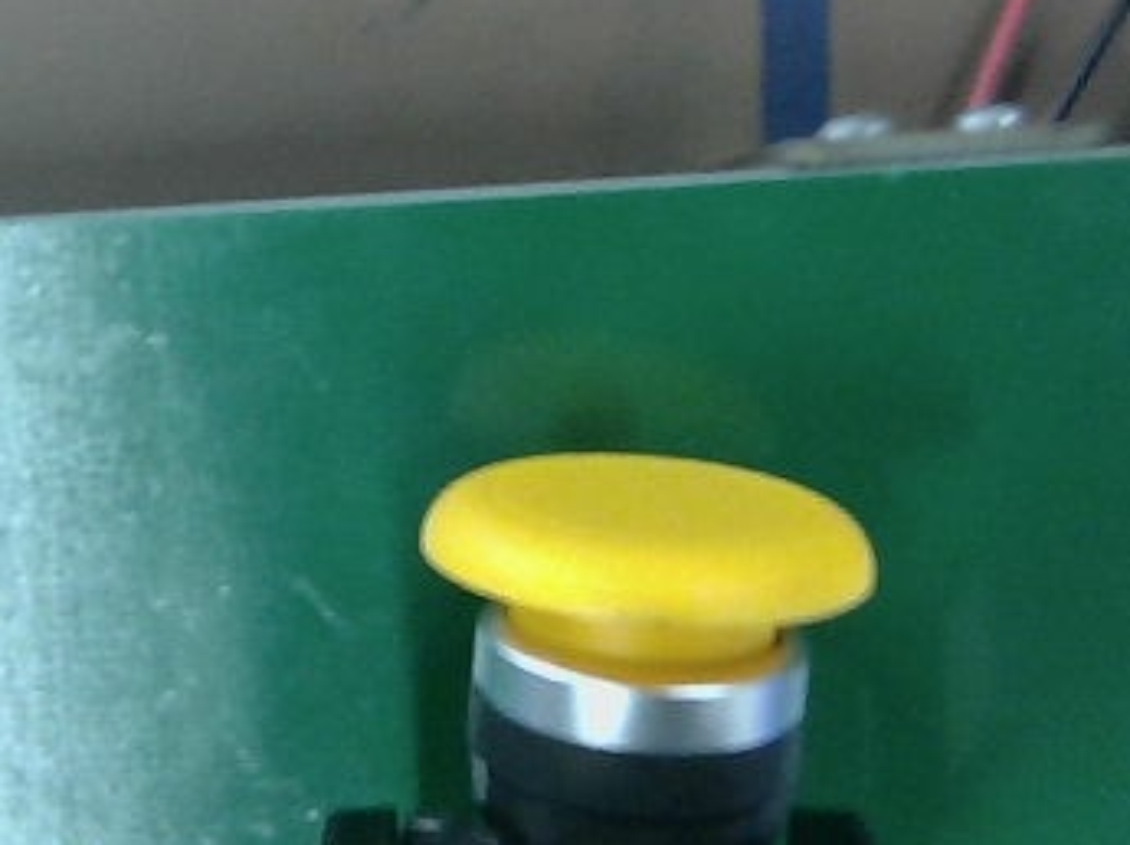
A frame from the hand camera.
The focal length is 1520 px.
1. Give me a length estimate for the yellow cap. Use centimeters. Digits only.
4.1
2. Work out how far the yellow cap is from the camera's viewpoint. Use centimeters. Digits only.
13.6
